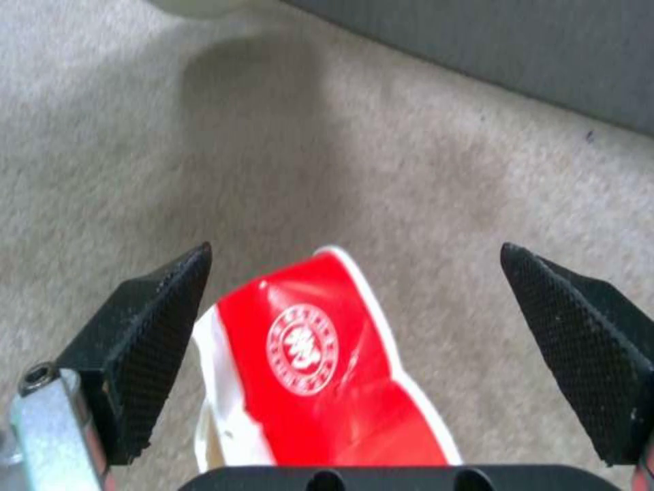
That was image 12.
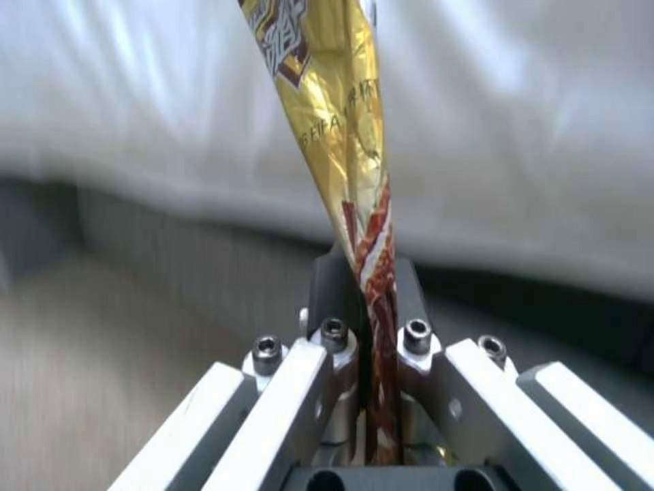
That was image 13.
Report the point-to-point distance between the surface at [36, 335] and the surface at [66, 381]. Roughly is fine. About 8 cm.
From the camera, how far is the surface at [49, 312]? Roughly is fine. About 41 cm.
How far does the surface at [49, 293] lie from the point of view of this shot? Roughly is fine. About 43 cm.
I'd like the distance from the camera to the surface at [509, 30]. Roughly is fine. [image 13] About 23 cm.
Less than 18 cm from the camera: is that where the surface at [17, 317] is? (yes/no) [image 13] No.
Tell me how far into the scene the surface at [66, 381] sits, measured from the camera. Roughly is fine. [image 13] About 35 cm.
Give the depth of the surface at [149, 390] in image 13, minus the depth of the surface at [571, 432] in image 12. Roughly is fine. 11 cm.
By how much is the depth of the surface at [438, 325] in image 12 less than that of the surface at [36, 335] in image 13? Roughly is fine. 11 cm.
